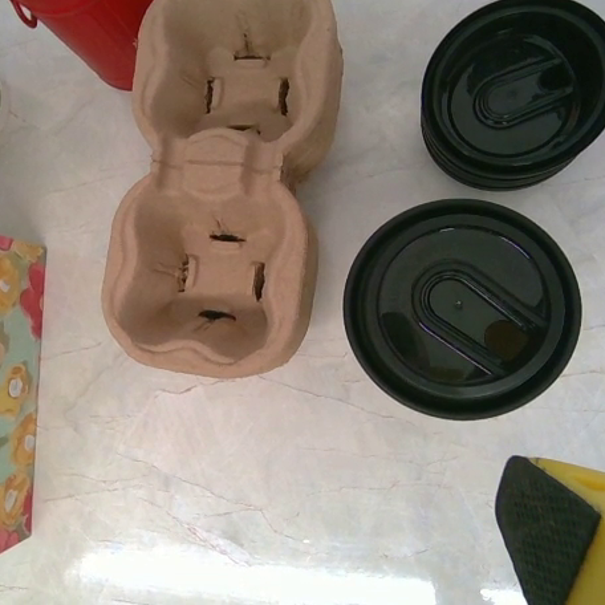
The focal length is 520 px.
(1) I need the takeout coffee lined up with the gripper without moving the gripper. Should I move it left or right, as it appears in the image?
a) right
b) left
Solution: b
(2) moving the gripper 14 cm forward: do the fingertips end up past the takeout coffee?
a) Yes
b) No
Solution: a
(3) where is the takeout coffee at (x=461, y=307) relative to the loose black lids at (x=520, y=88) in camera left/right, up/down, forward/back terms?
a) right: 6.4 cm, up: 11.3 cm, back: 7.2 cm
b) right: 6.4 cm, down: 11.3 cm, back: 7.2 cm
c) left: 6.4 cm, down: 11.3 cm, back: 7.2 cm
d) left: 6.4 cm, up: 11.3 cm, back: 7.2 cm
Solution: c
